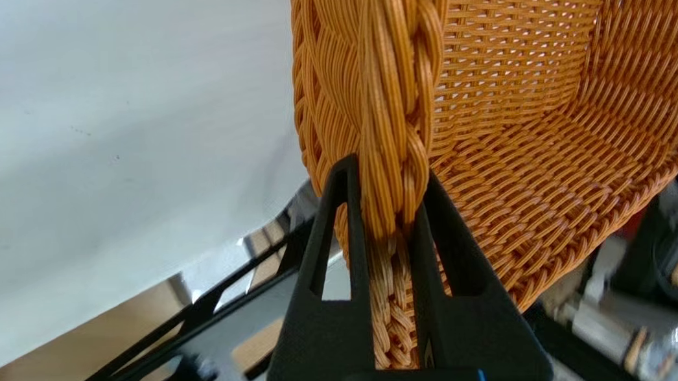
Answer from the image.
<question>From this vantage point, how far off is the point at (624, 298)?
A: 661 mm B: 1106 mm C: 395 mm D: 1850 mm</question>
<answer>A</answer>
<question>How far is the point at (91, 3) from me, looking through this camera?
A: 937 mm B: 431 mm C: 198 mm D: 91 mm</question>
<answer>C</answer>
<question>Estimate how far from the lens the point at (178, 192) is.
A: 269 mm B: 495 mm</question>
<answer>A</answer>
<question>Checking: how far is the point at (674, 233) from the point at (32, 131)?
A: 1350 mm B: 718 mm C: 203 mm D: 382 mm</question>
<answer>B</answer>
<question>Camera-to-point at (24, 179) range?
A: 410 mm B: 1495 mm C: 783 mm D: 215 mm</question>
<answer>D</answer>
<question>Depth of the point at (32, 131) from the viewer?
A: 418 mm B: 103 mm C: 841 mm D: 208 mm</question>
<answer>D</answer>
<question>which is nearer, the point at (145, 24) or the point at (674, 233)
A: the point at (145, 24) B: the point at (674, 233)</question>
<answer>A</answer>
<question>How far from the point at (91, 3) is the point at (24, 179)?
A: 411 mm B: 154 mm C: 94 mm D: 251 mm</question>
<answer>C</answer>
